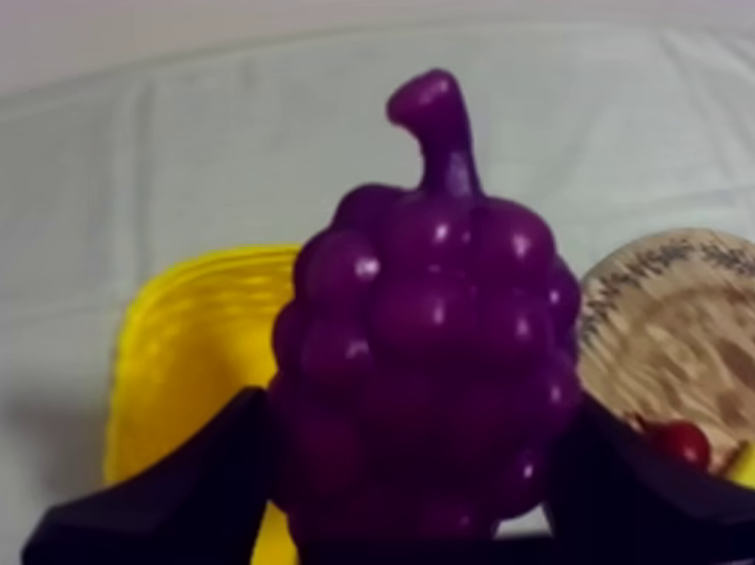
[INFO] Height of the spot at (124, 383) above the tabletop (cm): 10
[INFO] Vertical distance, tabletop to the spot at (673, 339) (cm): 0
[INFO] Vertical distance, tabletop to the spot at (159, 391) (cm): 6
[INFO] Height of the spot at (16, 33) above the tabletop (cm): 8
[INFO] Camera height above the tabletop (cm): 42
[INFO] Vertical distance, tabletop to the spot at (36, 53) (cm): 5
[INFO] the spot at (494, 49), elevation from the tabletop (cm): 0
